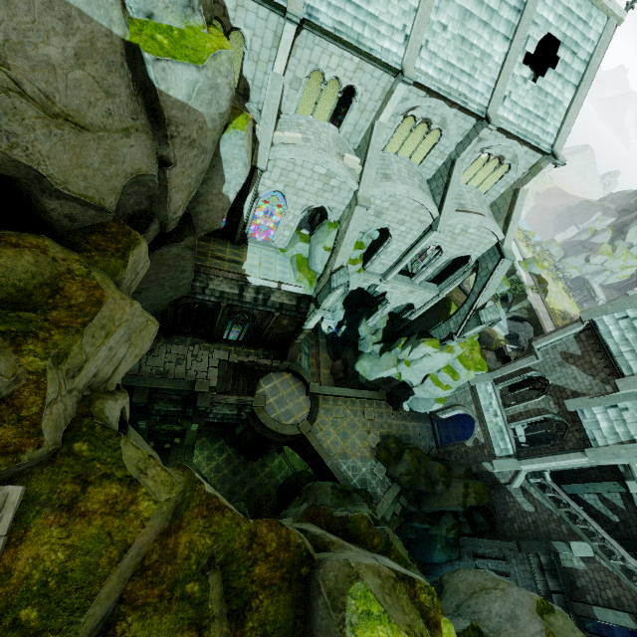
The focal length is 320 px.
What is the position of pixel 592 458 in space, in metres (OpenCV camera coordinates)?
(16.91, 8.62, 19.64)

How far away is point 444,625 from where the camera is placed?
8328mm

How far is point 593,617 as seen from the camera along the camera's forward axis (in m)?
19.0

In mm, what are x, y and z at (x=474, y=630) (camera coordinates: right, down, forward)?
(6087, 12193, 12445)

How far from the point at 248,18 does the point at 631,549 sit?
120 feet

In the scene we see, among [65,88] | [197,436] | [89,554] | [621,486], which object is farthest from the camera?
[197,436]

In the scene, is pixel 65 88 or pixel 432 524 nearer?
pixel 65 88

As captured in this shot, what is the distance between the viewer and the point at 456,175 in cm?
1984

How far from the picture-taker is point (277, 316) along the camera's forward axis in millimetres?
21969

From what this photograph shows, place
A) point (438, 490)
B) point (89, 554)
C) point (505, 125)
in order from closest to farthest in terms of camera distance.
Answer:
point (89, 554), point (505, 125), point (438, 490)

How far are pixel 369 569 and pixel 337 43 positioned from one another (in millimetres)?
20626

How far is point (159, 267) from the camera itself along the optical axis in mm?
13047

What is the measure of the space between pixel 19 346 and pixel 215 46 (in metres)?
8.80

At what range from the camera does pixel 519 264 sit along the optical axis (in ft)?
183

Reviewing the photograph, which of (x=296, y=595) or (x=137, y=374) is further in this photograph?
(x=137, y=374)

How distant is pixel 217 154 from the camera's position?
1188 cm

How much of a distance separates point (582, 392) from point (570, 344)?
3.29 m

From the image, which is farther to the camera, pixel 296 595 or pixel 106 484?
pixel 296 595

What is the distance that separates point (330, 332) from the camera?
136 feet

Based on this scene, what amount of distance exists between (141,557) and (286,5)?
20168mm

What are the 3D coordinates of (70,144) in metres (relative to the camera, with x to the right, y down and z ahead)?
(-5.90, -4.13, 7.57)

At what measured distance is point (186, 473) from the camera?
329 inches

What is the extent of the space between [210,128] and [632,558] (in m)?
30.2
